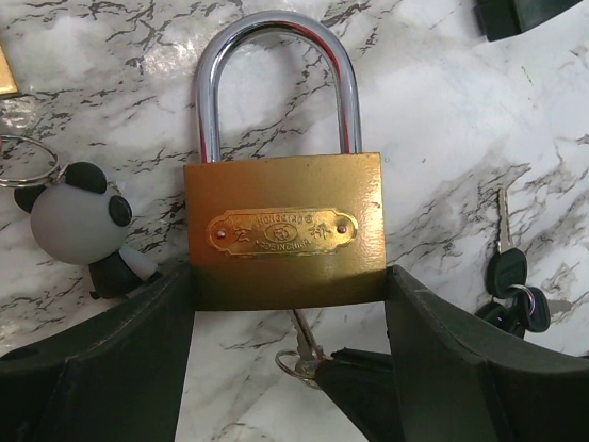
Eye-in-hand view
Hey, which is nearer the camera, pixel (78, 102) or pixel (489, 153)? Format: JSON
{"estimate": "pixel (78, 102)"}
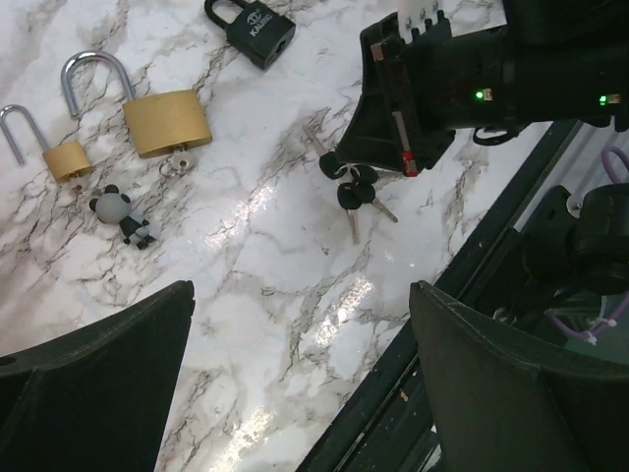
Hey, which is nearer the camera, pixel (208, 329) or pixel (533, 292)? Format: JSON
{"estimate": "pixel (208, 329)"}
